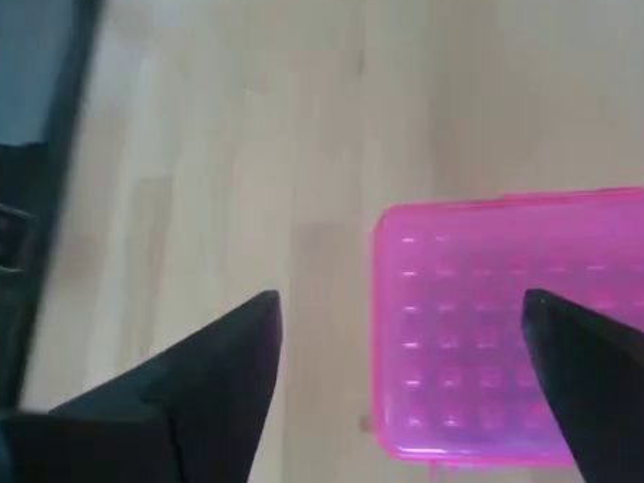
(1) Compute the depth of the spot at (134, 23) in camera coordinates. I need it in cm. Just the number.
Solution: 35.8
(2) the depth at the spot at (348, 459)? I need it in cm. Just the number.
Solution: 23.6
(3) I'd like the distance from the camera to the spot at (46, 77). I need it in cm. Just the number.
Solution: 38.6
